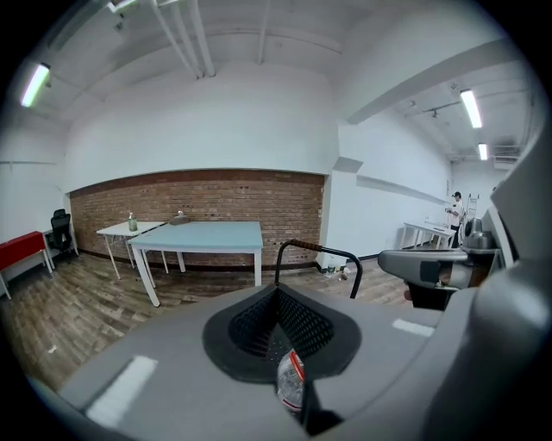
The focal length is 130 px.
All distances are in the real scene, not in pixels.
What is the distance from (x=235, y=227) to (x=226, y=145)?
3.054 feet

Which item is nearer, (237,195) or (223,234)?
(223,234)

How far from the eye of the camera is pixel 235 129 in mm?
1268

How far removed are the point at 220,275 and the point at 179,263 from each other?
0.61m

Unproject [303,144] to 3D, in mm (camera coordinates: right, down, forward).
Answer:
(350, -920, 1411)

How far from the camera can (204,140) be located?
1242 mm

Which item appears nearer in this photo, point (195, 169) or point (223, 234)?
point (223, 234)

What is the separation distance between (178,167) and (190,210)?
54.8cm

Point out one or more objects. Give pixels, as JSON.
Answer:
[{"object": "jug", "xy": [291, 385]}]

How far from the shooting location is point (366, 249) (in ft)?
6.58

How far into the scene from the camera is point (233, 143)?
1302mm

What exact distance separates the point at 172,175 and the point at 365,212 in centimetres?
287.2

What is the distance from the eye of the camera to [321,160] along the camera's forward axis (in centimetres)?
148.5

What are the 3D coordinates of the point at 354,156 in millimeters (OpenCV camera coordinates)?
(983, -781, 1333)

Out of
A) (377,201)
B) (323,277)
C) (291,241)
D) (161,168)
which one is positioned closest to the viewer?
(291,241)

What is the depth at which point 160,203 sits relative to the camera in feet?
4.58

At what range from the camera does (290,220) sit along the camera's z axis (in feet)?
5.64

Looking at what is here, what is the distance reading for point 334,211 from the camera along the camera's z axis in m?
1.58
